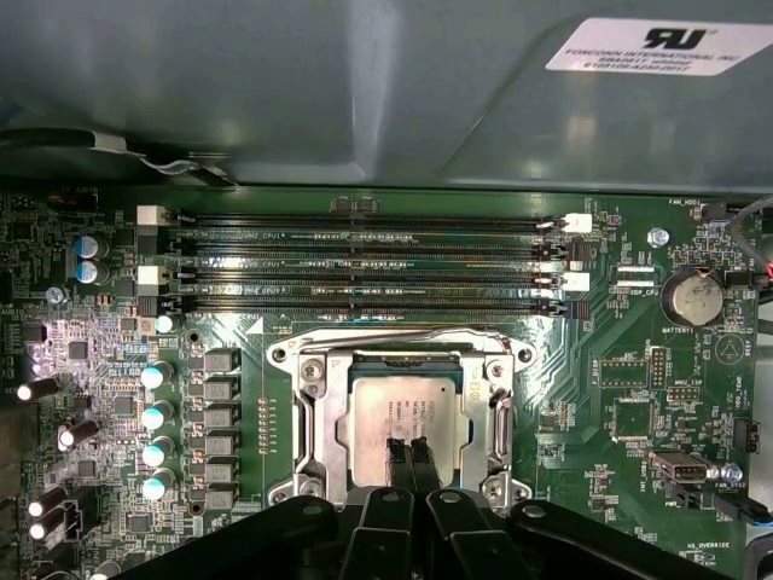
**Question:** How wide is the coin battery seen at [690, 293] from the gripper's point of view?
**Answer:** 2.3 centimeters

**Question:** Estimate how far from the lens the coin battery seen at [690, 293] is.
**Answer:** 18.5 centimeters

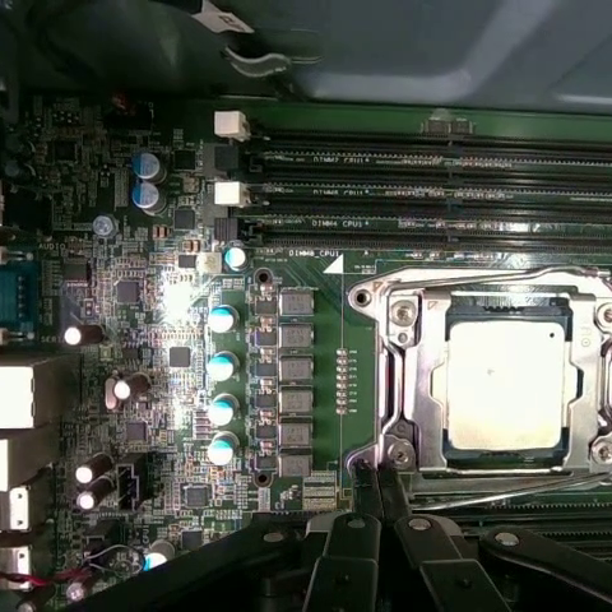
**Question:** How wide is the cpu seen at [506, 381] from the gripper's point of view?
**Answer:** 4.0 centimeters

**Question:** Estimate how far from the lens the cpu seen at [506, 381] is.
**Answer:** 16.6 centimeters

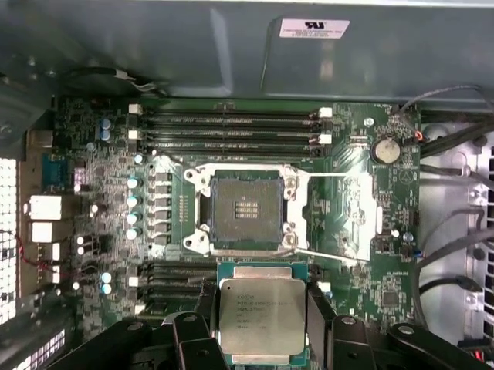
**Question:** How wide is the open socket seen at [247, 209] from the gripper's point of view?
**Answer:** 8.6 centimeters

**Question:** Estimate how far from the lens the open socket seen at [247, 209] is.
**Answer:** 25.1 centimeters

